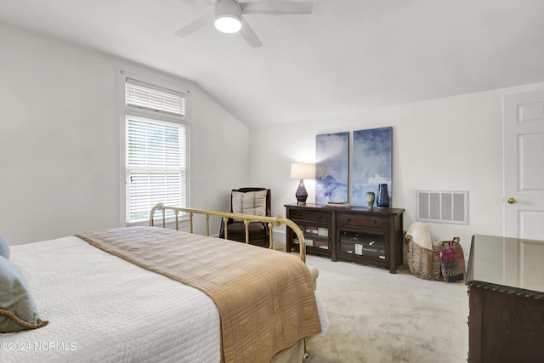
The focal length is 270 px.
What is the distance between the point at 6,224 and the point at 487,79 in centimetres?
496

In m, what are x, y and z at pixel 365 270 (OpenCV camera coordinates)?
(1.12, 1.07, 3.26)

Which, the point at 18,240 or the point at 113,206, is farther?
the point at 113,206

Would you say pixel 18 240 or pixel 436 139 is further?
pixel 436 139

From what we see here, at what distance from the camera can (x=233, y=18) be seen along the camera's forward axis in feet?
6.54

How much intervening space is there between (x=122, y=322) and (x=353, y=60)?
10.3 ft

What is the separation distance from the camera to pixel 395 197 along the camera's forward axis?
358 cm

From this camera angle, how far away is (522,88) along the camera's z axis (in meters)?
2.85

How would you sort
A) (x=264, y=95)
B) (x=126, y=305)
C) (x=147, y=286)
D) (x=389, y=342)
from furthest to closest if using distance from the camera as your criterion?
(x=264, y=95), (x=389, y=342), (x=147, y=286), (x=126, y=305)

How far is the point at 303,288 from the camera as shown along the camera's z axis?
148cm

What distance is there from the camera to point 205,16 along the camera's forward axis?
79.6 inches

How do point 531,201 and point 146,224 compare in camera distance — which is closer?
point 531,201

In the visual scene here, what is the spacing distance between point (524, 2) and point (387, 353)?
9.33 ft

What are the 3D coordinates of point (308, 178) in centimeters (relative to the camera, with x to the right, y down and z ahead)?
(55, -4, 409)

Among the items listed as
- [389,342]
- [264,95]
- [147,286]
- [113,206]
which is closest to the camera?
[147,286]

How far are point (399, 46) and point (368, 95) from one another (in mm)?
819

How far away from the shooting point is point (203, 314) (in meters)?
1.00

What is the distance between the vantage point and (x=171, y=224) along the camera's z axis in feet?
12.5

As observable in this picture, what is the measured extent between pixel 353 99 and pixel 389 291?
2.39 metres

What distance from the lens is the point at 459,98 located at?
10.3 ft

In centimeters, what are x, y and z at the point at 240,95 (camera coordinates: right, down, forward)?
(-49, -132, 419)

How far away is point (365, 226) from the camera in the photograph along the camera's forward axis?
133 inches

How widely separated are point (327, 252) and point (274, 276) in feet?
8.31
